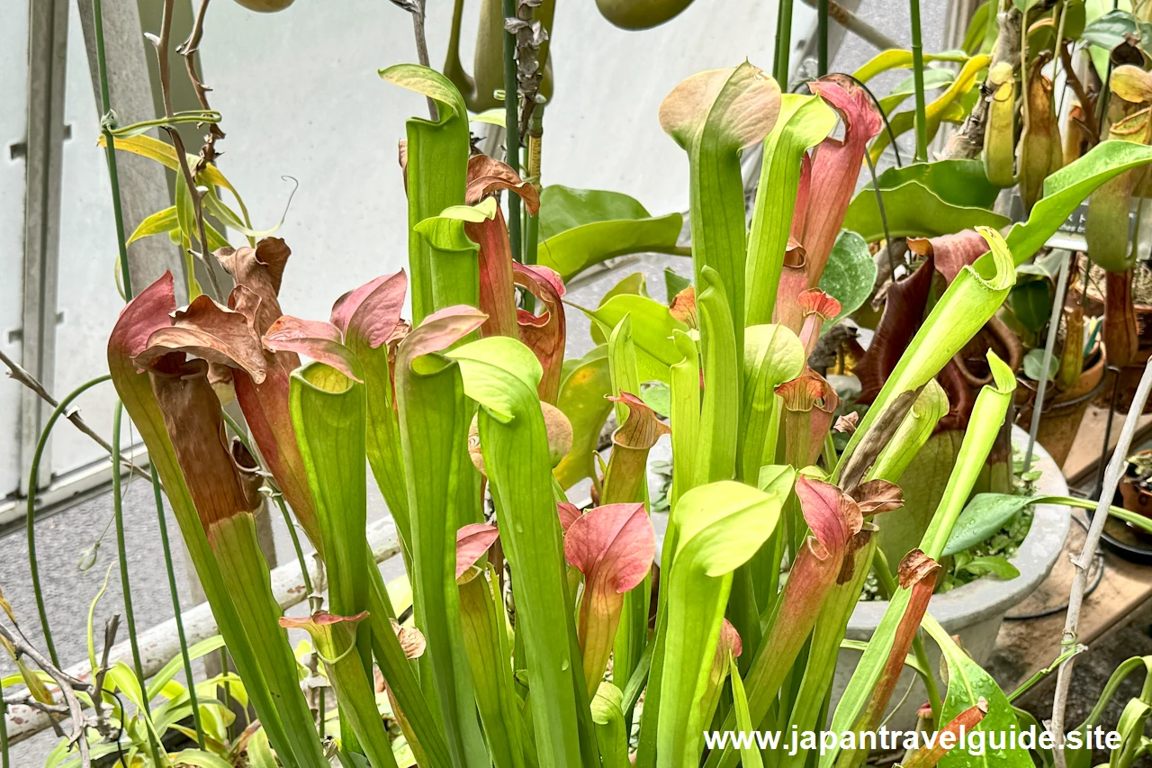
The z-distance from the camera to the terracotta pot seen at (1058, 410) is 48.5 inches.
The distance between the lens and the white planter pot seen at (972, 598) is 31.3 inches.
